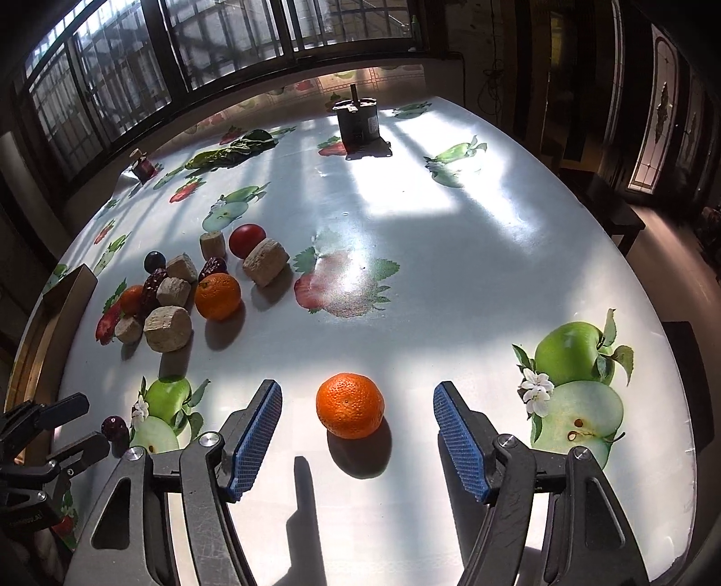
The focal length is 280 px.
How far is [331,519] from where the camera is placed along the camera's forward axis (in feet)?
0.346

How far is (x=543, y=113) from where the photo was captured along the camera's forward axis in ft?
2.307

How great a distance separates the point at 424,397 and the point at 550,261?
0.421ft

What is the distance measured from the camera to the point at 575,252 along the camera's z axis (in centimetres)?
14.2

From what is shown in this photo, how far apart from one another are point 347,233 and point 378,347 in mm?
106

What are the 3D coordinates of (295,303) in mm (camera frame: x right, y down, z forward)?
(-41, -5, 185)

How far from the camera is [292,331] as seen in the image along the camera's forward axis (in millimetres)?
172

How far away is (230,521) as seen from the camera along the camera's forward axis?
0.047 metres

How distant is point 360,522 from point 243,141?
522mm

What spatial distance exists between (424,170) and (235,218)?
21.2cm

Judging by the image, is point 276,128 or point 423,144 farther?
point 276,128

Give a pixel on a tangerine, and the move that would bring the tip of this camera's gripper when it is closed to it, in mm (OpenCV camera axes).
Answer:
[350, 405], offset (-3, 3, -17)

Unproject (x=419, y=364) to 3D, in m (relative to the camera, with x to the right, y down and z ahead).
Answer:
(0.035, 0.029, 0.146)

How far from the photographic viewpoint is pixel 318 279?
194 millimetres

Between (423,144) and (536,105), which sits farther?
(536,105)

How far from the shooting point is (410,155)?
29.5cm

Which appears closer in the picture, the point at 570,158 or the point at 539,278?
the point at 539,278

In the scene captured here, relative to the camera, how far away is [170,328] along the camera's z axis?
6.34 inches
